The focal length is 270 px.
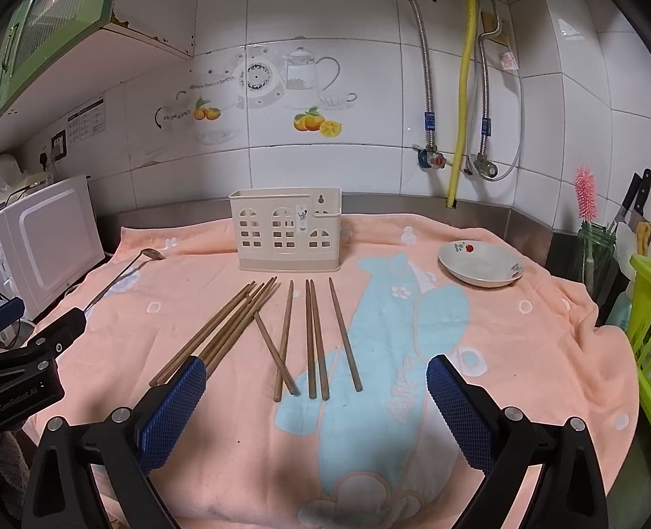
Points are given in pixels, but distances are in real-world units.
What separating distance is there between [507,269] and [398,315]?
0.286m

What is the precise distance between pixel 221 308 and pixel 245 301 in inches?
1.53

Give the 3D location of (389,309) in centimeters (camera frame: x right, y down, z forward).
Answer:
(9.5, 6.6, 39.0)

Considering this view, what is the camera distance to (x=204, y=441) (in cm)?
19.2

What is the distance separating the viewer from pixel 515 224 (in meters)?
0.556

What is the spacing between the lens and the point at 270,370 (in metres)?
0.281

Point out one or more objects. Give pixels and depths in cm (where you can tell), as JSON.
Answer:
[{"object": "glass jar", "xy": [597, 255]}, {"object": "metal slotted spoon", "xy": [152, 254], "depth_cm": 52.1}, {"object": "cream utensil holder", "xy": [286, 236], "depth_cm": 46.5}, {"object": "peach towel", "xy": [513, 352], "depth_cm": 28.6}, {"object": "white dish", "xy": [482, 264], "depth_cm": 50.4}, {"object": "white microwave", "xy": [37, 242]}]

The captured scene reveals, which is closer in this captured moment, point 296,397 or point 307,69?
point 296,397

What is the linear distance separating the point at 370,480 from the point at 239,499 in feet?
0.356

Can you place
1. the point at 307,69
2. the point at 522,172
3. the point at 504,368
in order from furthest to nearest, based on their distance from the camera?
the point at 522,172, the point at 307,69, the point at 504,368

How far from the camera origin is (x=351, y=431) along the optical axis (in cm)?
21.3

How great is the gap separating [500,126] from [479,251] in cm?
31.8

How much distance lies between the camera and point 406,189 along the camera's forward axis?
579mm

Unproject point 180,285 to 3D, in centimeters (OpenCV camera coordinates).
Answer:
(-26.4, 3.6, 44.2)

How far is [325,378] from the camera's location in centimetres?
27.1

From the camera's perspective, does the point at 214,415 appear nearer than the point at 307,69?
Yes

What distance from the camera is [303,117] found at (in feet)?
1.672

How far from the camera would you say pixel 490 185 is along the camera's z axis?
1.849 feet
